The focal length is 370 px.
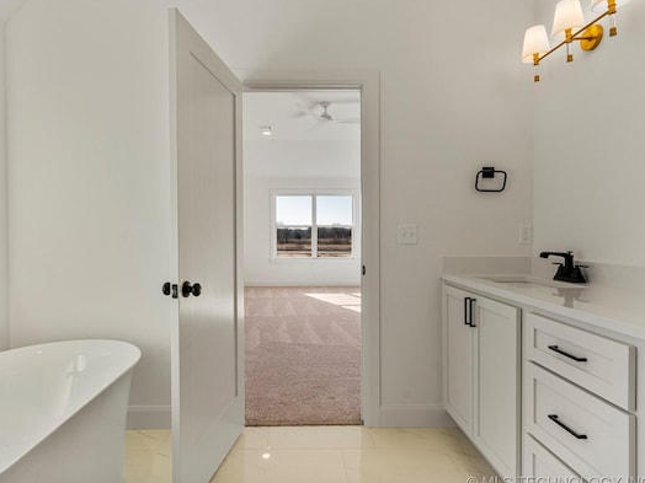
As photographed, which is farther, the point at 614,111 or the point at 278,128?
the point at 278,128

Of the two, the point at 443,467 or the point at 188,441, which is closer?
the point at 188,441

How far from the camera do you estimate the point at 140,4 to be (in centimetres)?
204

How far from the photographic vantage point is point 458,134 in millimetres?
2252

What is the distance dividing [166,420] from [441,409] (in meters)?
1.61

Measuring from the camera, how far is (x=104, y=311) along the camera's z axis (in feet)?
6.86

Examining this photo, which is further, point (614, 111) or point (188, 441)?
point (614, 111)

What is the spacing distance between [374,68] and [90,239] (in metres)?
1.92

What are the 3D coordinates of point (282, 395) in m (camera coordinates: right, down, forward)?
(-0.28, 1.06, 2.59)

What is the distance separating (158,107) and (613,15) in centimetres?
226

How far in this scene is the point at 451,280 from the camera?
2.14 m

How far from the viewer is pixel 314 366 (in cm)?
312

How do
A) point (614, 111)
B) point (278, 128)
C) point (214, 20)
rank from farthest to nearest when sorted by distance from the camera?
point (278, 128), point (214, 20), point (614, 111)

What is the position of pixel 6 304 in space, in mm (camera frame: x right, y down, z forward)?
(-1804, 358, 2023)

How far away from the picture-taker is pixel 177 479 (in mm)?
1386

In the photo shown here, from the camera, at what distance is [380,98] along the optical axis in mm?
2204

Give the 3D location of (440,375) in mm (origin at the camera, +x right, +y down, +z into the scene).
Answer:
(689, 793, 2281)

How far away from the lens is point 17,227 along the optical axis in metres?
2.01

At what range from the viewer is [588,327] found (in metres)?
1.19

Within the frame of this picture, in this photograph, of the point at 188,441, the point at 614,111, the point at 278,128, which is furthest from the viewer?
the point at 278,128

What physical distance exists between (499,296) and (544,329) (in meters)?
0.30

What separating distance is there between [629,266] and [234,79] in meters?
2.07

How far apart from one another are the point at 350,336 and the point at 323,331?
13.4 inches
